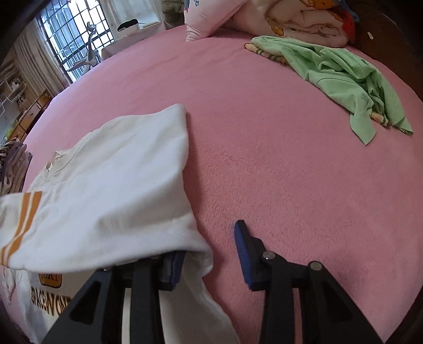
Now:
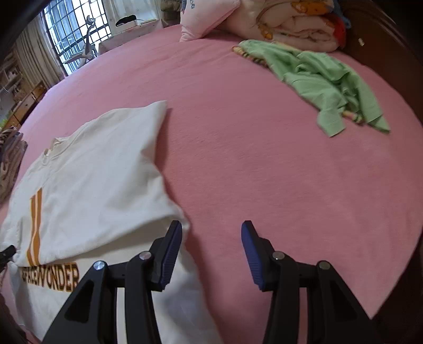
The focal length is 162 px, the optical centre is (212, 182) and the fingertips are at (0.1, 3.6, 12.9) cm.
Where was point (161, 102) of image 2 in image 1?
[179, 106]
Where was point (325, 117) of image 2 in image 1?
[359, 122]
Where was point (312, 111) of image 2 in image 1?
[343, 114]
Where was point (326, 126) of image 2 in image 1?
[362, 132]
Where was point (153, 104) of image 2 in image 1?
[170, 109]
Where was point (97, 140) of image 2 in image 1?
[103, 152]
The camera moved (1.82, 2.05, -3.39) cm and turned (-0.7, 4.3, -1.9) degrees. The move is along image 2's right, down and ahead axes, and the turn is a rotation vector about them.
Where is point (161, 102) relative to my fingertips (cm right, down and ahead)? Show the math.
In image 1: (179, 106)
Lens distortion: too large to triangulate
Estimated depth ~ 22.0 cm
Right of the camera ~ -7.9 cm
Down from the camera ~ -12.3 cm
From the fingertips = (right, down, depth) - fingertips = (-7.9, -12.3, 22.0) - (0.1, 3.6, 12.9) = (-8.0, -15.9, 9.1) cm
Between the fingers? no
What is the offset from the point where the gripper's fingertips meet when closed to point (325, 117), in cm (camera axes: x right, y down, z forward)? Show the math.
In image 1: (359, 122)
Lens distortion: too large to triangulate
Estimated depth ~ 18.3 cm
Right of the camera ~ 16.8 cm
Down from the camera ~ -9.6 cm
From the fingertips = (right, down, depth) - fingertips = (16.8, -9.6, 18.3) - (0.1, 3.6, 12.9) = (16.7, -13.2, 5.4) cm
Between the fingers? no
